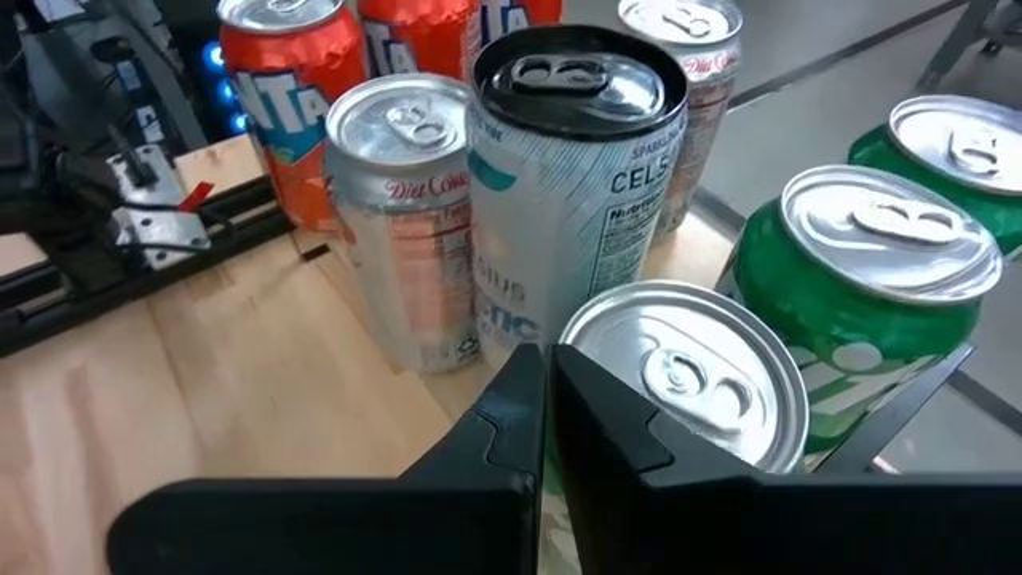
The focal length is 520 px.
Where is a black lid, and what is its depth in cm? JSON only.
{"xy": [583, 93], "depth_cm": 12.3}
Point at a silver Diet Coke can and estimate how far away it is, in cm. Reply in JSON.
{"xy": [412, 216], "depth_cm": 17.1}
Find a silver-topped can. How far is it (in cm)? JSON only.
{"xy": [689, 376], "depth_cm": 11.7}
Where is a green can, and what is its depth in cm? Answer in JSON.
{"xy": [853, 296], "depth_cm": 13.4}
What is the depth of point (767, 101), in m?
2.19
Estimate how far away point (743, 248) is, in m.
0.16
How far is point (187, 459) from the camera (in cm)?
36.6
